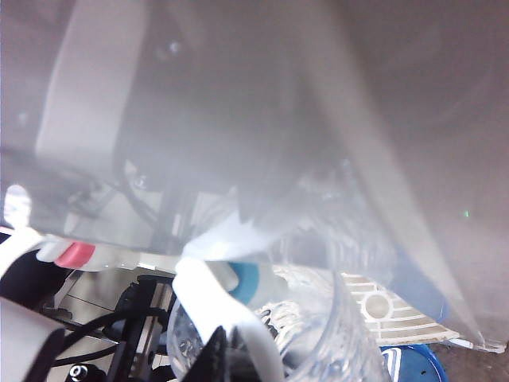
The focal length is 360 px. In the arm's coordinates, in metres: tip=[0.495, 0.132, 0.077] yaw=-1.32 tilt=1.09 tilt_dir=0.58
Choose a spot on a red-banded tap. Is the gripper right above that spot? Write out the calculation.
Red-banded tap: at (73, 255)
Where the gripper would land: (229, 331)
Gap right in the image: about -0.116 m
Gap up in the image: about 0.040 m
Image right, in the arm's axes = (cos(yaw), sin(yaw)) = (cos(-1.32), sin(-1.32)) = (0.248, -0.969)
Image up, in the arm's axes = (-sin(yaw), cos(yaw)) = (0.969, 0.248)
Move = gap right * image right + gap up * image up = -0.116 * (0.248, -0.969) + 0.040 * (0.969, 0.248) = (0.010, 0.122) m
New position = tip + move = (0.495, 0.132) + (0.010, 0.122) = (0.505, 0.254) m
Distance to move = sqrt(0.010^2 + 0.122^2) = 0.122 m
Lined up (within 0.02 m)? 0.122 >= 0.02, so no
